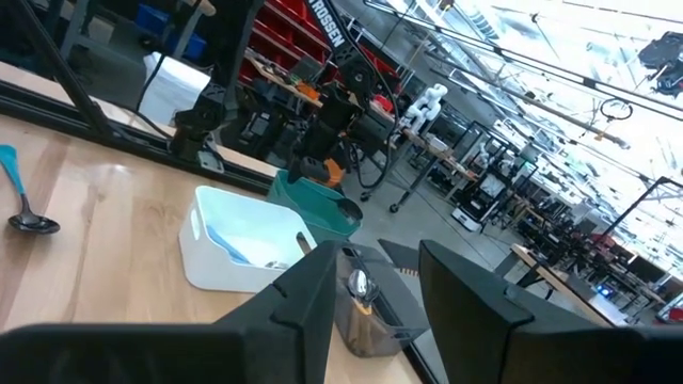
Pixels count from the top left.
Could you check which is nearer to the camera, pixel column 465, row 319 or pixel column 279, row 140? pixel column 465, row 319
Could you check which is nearer to the camera, pixel column 508, row 203 or pixel column 620, row 108? pixel column 620, row 108
Could you check which is nearer to the camera, pixel column 657, row 24 or pixel column 575, row 57? pixel column 657, row 24
Distance of pixel column 619, row 140 from camera < 40 feet? yep
From pixel column 279, row 140, how far is pixel column 465, row 319? I need it in feet. about 10.8 feet
Now find how far pixel column 657, row 24 is from pixel column 619, row 140. I need it in feet. about 5.1 feet
Please compute the straight-line distance between pixel column 620, row 108 and pixel column 508, row 203. I need it in feet. about 6.1 feet
